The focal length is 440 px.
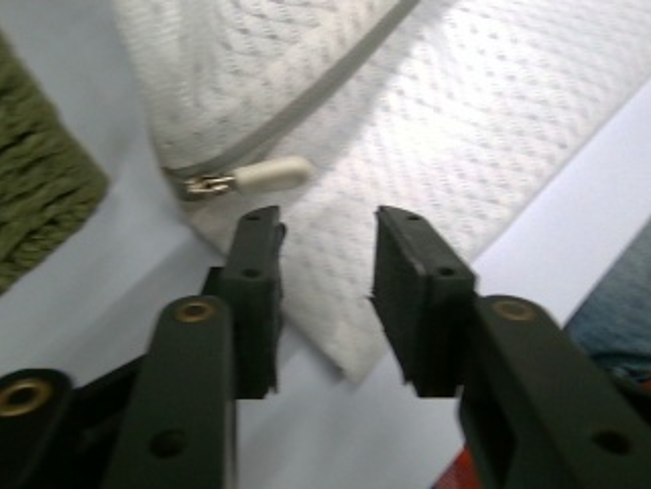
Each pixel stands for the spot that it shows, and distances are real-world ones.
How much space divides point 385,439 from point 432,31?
0.131 metres

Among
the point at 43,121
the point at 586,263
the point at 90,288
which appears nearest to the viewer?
the point at 43,121

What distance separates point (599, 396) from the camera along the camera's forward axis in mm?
56

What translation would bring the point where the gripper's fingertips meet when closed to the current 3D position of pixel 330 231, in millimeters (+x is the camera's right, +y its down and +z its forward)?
(-2, -10, 20)

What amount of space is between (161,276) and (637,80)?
180 millimetres

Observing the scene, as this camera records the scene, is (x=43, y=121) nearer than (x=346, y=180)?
Yes

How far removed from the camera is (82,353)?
114 millimetres

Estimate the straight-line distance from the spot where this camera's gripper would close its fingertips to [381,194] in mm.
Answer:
36

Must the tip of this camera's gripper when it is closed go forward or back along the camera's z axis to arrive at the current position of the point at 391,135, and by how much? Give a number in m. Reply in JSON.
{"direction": "forward", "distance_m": 0.029}

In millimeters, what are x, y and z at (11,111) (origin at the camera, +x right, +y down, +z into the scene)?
(-51, -22, 68)

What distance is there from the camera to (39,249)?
0.364 feet

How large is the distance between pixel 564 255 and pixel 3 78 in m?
0.155

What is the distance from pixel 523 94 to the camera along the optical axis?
15.5cm

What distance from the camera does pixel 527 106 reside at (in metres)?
0.155

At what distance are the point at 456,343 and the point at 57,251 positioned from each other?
10.5 centimetres

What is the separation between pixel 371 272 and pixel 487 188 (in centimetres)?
4.9

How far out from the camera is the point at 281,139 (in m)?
0.135

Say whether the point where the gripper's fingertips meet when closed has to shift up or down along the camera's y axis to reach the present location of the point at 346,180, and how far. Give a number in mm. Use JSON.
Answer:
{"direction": "up", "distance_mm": 26}

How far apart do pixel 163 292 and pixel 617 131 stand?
162mm

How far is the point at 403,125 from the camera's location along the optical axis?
0.144m

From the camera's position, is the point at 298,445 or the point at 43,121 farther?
the point at 298,445

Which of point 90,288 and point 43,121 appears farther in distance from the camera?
point 90,288

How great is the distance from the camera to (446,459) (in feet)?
0.422

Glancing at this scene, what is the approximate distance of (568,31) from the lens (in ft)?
0.537

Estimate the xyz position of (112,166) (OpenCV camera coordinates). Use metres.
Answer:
(-0.062, -0.023, 0.124)

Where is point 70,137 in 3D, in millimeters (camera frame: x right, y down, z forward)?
(-53, -22, 87)

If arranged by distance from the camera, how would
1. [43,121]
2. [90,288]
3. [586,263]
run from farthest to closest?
[586,263] → [90,288] → [43,121]
